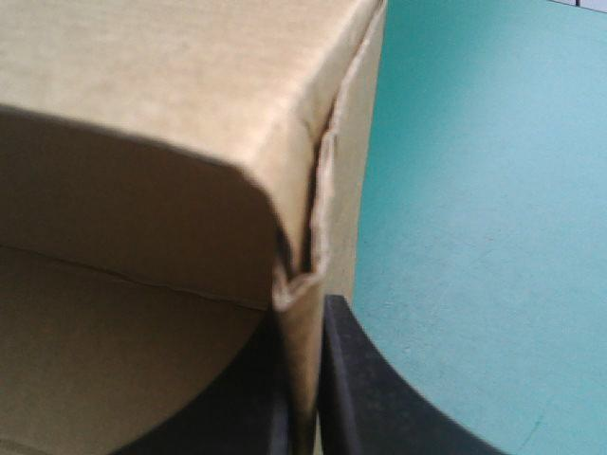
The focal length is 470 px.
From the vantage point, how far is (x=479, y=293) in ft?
0.897

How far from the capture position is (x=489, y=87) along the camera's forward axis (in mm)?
385

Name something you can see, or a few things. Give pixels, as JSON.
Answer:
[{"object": "box", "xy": [143, 142]}]

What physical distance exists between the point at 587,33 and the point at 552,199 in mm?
211

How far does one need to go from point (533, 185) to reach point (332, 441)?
0.953 ft

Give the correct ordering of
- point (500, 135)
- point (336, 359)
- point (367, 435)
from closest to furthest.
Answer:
1. point (367, 435)
2. point (336, 359)
3. point (500, 135)

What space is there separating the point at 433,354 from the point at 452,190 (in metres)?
0.118

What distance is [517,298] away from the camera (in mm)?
271

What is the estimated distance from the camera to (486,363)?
249 millimetres

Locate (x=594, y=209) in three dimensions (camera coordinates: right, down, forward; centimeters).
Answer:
(19.0, 0.2, 30.8)

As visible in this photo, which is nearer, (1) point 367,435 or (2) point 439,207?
(1) point 367,435

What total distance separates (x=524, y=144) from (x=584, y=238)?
0.083 meters

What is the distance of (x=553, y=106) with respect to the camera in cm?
36.9

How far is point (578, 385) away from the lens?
240mm

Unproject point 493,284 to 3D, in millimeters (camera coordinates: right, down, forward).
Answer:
(112, 47, 276)

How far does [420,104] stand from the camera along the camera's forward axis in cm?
37.4

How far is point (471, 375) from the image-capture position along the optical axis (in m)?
0.245

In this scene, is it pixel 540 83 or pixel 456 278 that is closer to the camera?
pixel 456 278
